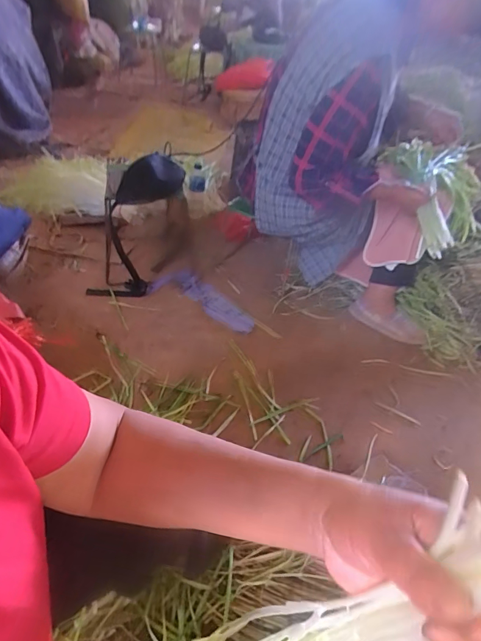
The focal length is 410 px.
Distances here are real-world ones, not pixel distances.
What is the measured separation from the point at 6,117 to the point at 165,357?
63.14 inches

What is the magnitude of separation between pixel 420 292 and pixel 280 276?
17.99 inches

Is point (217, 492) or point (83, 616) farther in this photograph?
point (83, 616)

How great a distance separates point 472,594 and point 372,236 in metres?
1.152

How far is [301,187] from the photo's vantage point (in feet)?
3.425

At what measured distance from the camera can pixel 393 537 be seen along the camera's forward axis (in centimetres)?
19.3

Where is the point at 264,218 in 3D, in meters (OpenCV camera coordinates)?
(0.061, -0.283, 1.280)

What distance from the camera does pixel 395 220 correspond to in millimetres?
1168

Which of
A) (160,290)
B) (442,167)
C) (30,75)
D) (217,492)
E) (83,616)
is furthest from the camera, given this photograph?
(30,75)

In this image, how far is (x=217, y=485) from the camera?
0.278 m

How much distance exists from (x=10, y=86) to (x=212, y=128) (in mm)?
1120

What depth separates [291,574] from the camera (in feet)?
2.181

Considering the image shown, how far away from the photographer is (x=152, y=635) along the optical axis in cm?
59.9

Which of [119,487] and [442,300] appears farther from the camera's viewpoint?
[442,300]

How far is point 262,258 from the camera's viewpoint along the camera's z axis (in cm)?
162.3

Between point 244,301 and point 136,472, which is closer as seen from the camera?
point 136,472

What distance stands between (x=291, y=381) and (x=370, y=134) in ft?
1.954

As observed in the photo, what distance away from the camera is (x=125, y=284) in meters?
1.382

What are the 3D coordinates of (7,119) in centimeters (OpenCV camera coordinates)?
(-109.8, -91.6, 197.8)

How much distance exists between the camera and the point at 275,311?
4.518ft

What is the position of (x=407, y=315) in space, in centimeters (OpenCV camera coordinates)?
(52.3, 0.3, 138.8)

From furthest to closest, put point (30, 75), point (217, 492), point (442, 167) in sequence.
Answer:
point (30, 75) > point (442, 167) > point (217, 492)

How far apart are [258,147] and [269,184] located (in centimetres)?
11.9
